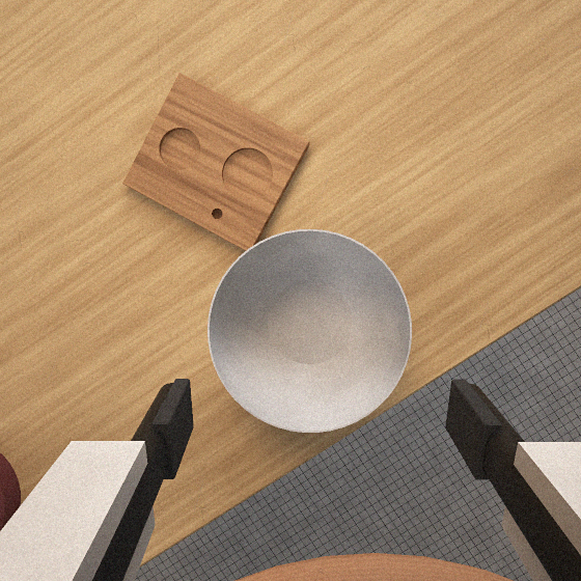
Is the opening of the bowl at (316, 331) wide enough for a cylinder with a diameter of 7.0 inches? no
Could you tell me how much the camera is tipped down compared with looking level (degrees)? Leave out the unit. 86
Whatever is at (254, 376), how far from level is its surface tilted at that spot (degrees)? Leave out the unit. 56
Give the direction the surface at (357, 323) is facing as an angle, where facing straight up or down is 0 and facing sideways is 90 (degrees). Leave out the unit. 38
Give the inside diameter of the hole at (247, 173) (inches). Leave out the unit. 1.4
